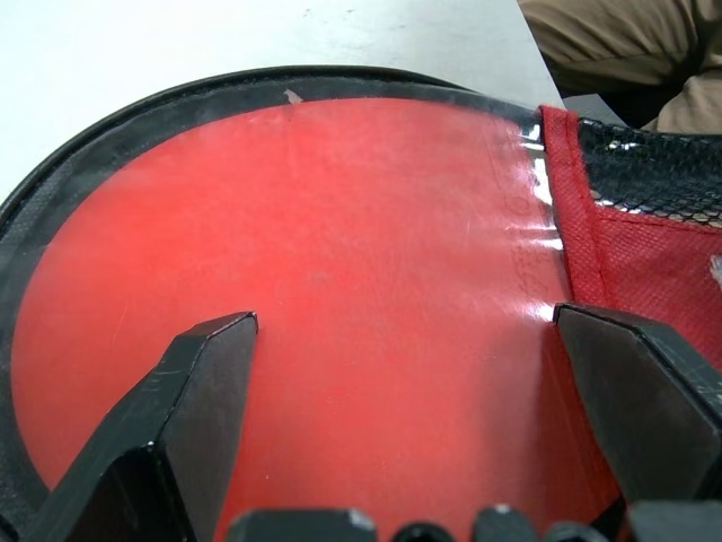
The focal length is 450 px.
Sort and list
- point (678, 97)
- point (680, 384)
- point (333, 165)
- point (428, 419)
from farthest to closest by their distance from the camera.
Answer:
point (678, 97), point (333, 165), point (428, 419), point (680, 384)

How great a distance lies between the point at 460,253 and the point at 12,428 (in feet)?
0.375

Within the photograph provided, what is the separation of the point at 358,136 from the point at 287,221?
0.040 m

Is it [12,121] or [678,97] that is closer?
[12,121]

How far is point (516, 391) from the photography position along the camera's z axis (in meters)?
0.104

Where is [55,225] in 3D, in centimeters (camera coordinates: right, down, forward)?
(-8.6, -1.3, 12.3)

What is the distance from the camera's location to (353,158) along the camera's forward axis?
0.469ft

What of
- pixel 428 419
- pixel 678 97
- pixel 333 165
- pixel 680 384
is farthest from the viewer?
pixel 678 97

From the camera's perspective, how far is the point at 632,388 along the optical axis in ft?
0.249

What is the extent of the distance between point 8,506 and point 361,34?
200mm

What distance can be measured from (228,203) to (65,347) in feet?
0.187

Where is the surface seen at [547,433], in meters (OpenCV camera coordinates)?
(0.042, 0.037, 0.100)

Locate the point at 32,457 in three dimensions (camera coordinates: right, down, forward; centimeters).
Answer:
(-7.0, 4.0, 9.2)

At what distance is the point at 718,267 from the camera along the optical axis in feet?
0.387

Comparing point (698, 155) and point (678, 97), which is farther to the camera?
point (678, 97)

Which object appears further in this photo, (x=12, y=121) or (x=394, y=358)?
(x=12, y=121)

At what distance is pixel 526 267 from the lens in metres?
0.121

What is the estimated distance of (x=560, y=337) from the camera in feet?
0.360

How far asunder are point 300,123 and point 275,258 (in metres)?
0.053

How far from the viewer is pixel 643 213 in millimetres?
127

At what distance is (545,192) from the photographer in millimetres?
134

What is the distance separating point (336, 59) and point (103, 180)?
4.21 inches

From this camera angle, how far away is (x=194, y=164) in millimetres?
140
